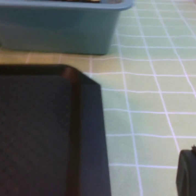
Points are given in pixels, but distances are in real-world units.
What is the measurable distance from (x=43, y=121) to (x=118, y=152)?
93mm

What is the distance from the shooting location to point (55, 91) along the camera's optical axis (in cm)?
32.4

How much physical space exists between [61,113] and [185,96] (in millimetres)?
159

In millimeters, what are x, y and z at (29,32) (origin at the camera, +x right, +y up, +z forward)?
(-94, 90, 347)

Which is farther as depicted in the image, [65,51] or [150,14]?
[150,14]

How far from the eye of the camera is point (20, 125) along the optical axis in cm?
28.1

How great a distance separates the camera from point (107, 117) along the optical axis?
0.945 ft

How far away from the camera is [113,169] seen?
23.6 centimetres

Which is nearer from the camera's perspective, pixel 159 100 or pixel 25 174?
pixel 25 174

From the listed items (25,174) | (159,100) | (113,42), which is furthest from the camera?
(113,42)

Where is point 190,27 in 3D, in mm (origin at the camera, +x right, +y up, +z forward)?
(172, 130, 453)

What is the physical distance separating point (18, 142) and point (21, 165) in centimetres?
2.9

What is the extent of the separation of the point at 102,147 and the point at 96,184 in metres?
0.040

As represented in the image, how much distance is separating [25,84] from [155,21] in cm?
28.2

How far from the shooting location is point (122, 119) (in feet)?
0.934

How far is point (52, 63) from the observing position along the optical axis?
374 mm

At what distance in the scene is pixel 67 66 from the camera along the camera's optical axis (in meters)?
0.338

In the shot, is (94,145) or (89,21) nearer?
(94,145)

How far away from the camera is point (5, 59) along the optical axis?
383 mm

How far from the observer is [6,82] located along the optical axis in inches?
13.33

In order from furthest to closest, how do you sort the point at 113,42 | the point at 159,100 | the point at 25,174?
the point at 113,42
the point at 159,100
the point at 25,174

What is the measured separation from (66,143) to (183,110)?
14.5 cm

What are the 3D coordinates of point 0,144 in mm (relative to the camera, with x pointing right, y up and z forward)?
(-100, -48, 262)
